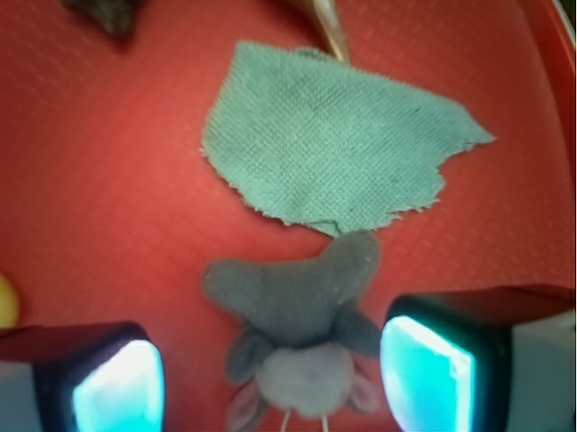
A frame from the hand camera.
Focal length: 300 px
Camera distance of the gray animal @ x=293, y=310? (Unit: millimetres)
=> Approximately 96 millimetres
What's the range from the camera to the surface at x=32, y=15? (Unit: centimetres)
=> Approximately 11.4 centimetres
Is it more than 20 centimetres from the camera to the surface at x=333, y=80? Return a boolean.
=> False
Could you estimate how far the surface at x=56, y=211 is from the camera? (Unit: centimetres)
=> Approximately 11.6 centimetres
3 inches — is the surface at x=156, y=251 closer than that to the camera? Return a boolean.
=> False
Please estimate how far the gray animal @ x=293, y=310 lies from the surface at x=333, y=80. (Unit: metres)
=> Approximately 0.086 metres
